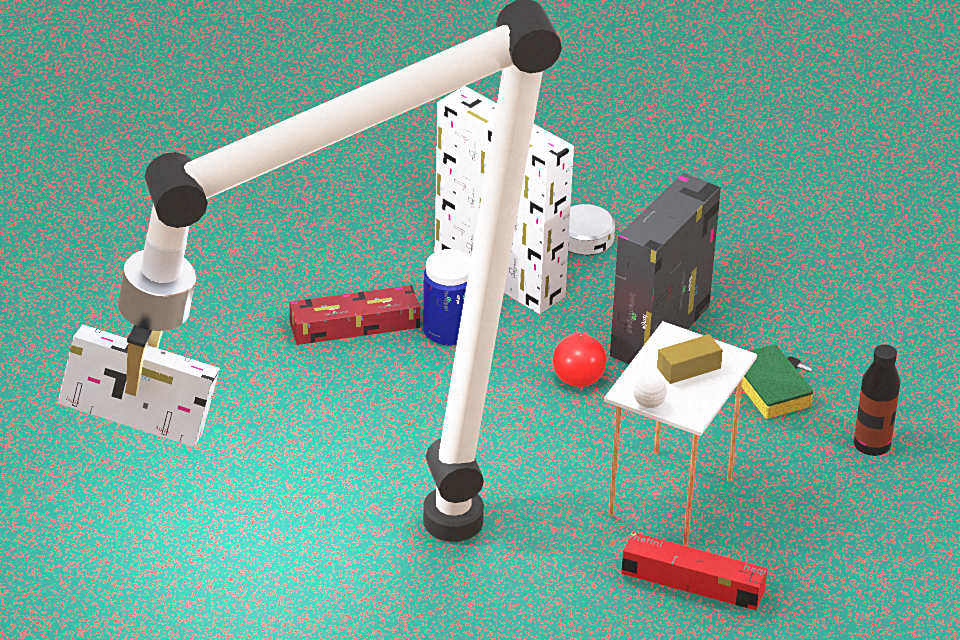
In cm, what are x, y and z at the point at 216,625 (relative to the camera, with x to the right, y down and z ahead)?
(-33.1, 38.4, 375.1)

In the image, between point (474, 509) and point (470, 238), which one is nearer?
point (474, 509)

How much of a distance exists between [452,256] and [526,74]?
72.5 centimetres

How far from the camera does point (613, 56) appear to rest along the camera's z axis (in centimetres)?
474.7

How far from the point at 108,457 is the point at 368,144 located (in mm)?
790

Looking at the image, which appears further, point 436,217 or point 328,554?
point 436,217

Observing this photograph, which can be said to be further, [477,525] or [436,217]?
[436,217]

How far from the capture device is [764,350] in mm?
4148

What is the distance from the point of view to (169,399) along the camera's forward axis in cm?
358.9

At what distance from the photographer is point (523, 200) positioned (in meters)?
4.15

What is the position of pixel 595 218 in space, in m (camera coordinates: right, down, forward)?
(0.169, -0.148, 4.361)

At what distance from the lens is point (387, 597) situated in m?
3.80

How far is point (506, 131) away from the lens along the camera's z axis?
349.9cm

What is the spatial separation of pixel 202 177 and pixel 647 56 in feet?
4.91

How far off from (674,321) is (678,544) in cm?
44.8

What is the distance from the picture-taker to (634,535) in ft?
12.58

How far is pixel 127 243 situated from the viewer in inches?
171.05
